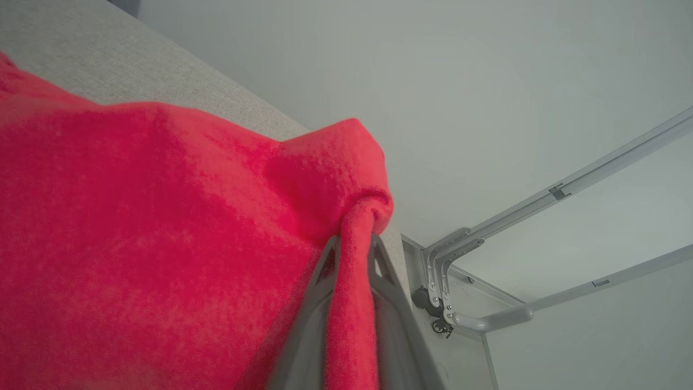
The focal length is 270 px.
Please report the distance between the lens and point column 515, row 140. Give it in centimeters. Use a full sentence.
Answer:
The estimated depth of point column 515, row 140 from the camera is 59.4 centimeters.
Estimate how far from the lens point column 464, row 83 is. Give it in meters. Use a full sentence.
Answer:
In this image, the depth of point column 464, row 83 is roughly 0.529 meters.
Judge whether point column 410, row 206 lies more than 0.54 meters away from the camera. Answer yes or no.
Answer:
yes
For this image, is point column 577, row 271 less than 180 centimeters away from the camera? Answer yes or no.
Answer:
yes
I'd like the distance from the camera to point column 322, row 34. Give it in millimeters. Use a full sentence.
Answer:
Seen from the camera, point column 322, row 34 lies at a depth of 497 millimeters.
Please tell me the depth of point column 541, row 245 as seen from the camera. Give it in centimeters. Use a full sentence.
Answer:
The z-distance from the camera to point column 541, row 245 is 80.1 centimeters.
